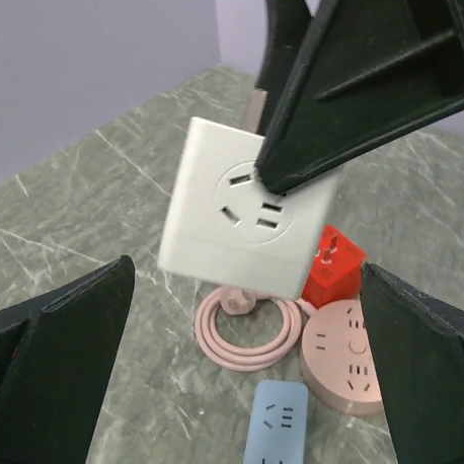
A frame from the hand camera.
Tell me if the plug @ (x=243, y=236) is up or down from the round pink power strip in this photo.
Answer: up
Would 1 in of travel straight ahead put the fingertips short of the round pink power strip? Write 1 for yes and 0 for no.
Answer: 1
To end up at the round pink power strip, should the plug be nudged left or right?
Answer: right
